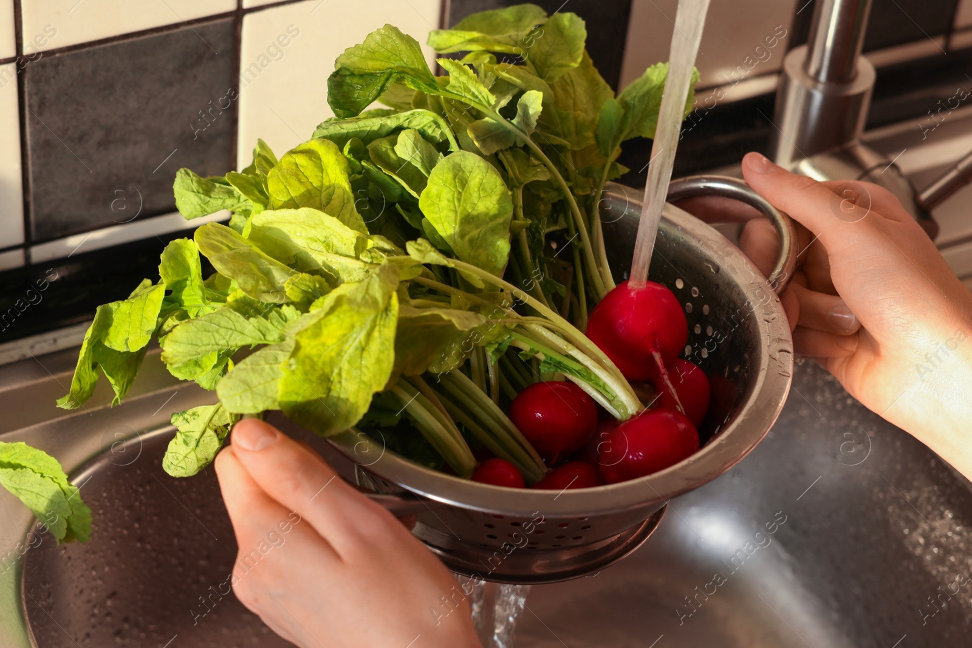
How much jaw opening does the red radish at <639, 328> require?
1.8 inches wide.
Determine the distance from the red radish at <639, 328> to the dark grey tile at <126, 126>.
It's about 11.3 inches.
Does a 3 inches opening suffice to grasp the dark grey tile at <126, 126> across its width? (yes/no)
no
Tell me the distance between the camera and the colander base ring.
Its depth is about 23.9 inches.
